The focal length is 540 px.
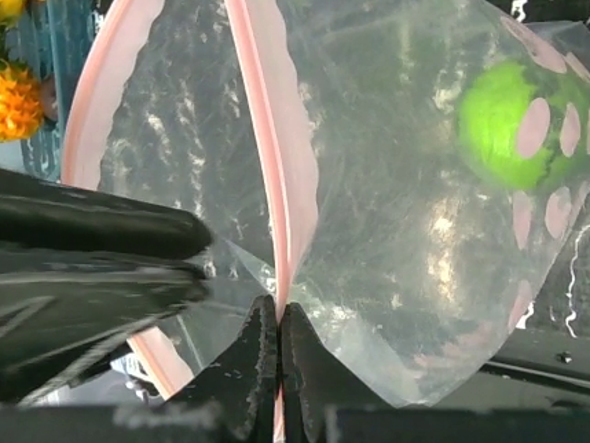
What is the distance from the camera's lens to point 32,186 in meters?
0.13

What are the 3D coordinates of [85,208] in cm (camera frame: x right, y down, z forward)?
(-5.1, -0.3, 13.0)

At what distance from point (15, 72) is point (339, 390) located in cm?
73.2

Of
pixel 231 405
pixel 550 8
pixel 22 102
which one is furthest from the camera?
pixel 22 102

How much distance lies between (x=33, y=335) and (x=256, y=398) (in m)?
0.07

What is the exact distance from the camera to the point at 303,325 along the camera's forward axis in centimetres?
12.1

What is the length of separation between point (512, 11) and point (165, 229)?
13.55 inches

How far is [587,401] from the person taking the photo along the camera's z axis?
399mm

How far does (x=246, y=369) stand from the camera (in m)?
0.09

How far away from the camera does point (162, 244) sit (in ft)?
0.46

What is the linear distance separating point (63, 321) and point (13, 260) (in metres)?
0.02

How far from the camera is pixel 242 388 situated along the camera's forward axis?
84 millimetres

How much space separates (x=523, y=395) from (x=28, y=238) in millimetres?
408

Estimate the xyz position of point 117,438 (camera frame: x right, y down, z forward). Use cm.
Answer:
(-1.1, 1.3, 3.2)

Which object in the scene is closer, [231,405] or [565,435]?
[565,435]

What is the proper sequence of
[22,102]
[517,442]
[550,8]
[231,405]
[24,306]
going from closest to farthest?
[517,442] → [231,405] → [24,306] → [550,8] → [22,102]

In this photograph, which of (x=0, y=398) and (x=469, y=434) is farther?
(x=0, y=398)

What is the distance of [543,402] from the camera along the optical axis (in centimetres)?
41.8

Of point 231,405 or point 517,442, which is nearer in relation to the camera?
point 517,442

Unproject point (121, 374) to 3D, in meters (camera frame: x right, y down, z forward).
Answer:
(-0.251, 0.223, 0.769)

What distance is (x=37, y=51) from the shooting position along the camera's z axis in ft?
2.41

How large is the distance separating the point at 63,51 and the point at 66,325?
22.85 inches

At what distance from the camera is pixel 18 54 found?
0.77m
